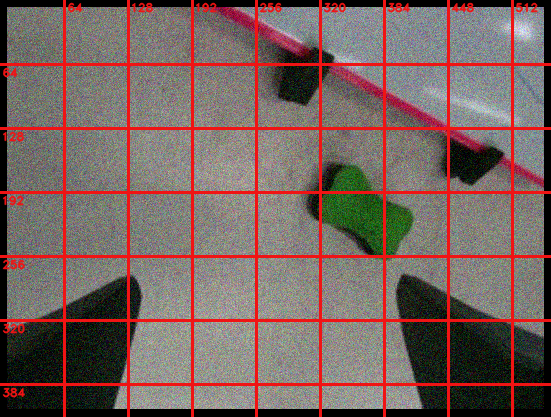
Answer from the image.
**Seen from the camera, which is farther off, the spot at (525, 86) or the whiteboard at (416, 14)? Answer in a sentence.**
Of the two, the spot at (525, 86) and the whiteboard at (416, 14), the farther is the spot at (525, 86).

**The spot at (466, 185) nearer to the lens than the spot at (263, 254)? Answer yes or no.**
No.

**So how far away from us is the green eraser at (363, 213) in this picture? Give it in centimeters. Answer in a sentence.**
The camera is separated from the green eraser at (363, 213) by 28.6 centimetres.

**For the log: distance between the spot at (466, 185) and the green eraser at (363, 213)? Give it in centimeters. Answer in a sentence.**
Taking depth into account, the spot at (466, 185) and the green eraser at (363, 213) are 11.0 centimetres apart.

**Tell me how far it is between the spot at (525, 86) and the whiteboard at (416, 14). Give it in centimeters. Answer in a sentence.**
distance from the spot at (525, 86) to the whiteboard at (416, 14) is roughly 9.2 centimetres

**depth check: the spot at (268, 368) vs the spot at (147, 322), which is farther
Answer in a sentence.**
In this photo, of the spot at (268, 368) and the spot at (147, 322), the more distant one is the spot at (268, 368).

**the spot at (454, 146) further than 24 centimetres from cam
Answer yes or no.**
Yes.

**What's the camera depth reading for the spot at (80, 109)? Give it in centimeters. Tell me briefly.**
The spot at (80, 109) sits 22.8 centimetres from the camera.

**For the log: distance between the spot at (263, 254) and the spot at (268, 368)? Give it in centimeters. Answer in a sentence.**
The segment joining the spot at (263, 254) and the spot at (268, 368) has a length of 8.2 centimetres.

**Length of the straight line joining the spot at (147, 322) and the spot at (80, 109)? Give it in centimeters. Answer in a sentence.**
The distance of the spot at (147, 322) from the spot at (80, 109) is about 12.5 centimetres.

